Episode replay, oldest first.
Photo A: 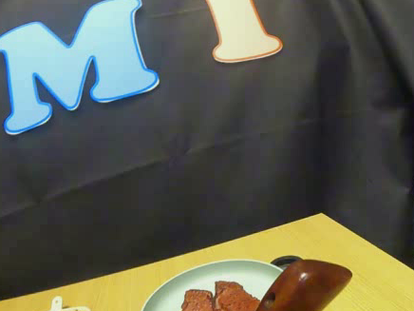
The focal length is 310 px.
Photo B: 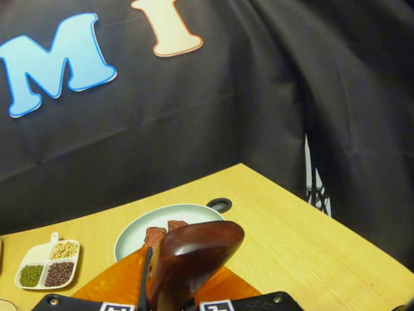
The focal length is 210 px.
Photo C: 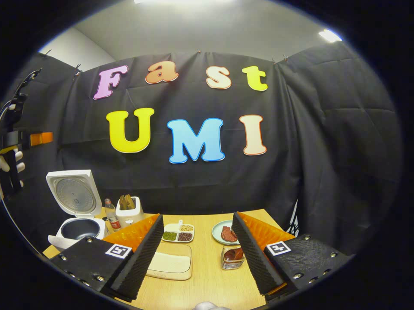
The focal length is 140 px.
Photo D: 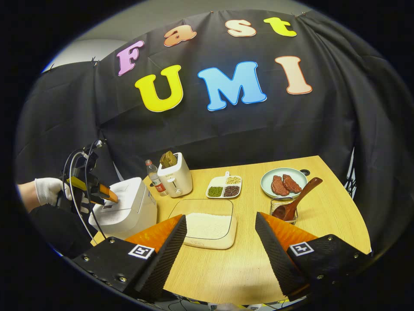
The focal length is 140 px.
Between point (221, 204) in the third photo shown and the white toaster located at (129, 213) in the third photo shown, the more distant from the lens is point (221, 204) in the third photo shown.
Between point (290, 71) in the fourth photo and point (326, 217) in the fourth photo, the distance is eight hundred forty-seven millimetres.
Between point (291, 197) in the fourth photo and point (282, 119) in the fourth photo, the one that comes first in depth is point (291, 197) in the fourth photo.
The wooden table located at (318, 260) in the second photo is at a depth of two hundred forty millimetres.
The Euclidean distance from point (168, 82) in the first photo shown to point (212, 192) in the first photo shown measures two hundred eighty-three millimetres.
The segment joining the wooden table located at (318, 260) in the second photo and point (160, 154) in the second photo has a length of five hundred two millimetres.
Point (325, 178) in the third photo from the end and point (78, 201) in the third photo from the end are eight hundred fifty-five millimetres apart.
